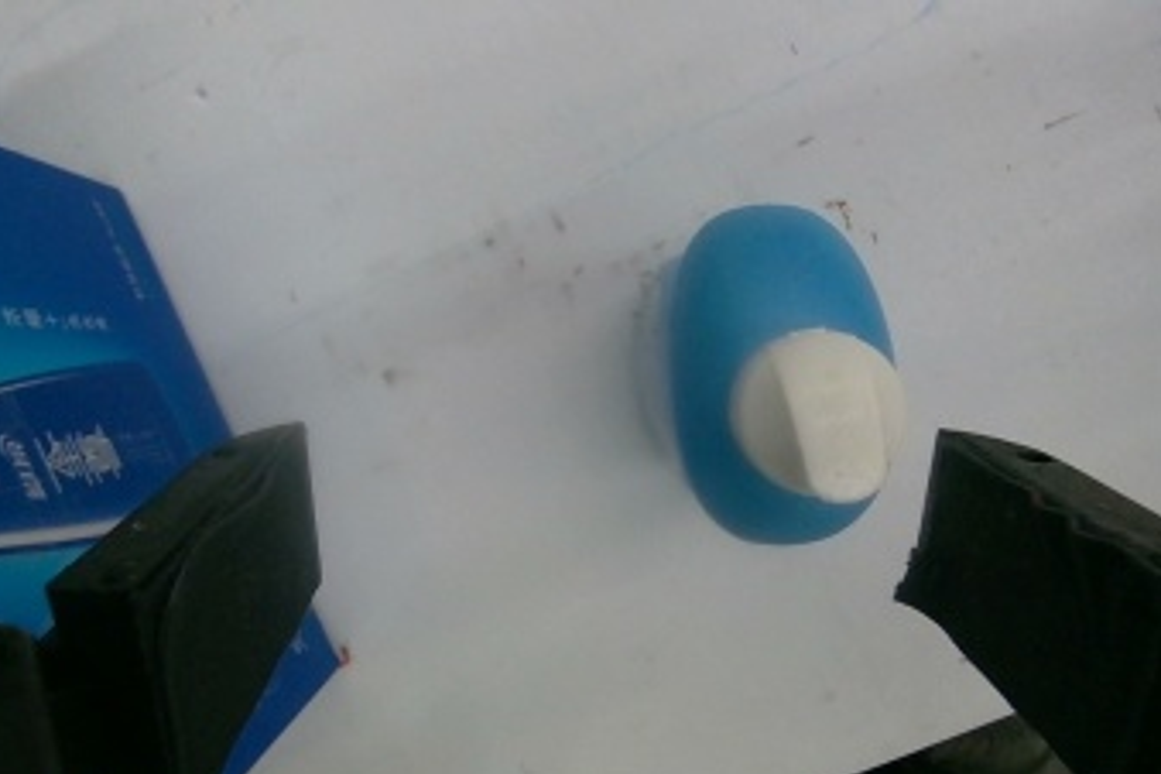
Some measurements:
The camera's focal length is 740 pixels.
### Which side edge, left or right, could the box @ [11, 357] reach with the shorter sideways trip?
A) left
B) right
A)

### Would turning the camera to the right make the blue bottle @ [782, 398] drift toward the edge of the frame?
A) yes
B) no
B)

